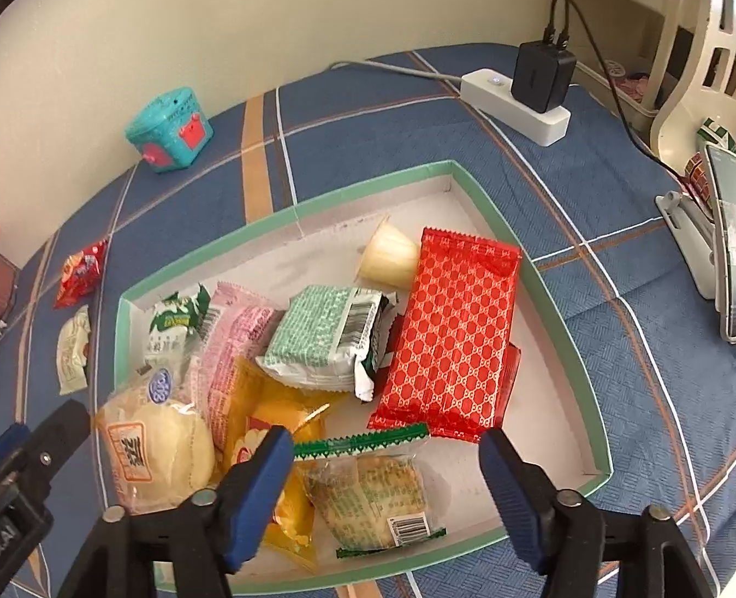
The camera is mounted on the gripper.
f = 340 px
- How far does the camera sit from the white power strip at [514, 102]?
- That's 0.263 metres.
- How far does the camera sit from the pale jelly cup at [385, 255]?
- That's 0.191 metres.
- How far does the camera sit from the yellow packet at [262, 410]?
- That's 0.150 metres.
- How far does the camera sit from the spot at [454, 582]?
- That's 0.130 metres.
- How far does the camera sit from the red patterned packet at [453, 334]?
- That's 0.159 metres.
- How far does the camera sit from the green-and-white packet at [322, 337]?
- That's 0.163 metres.
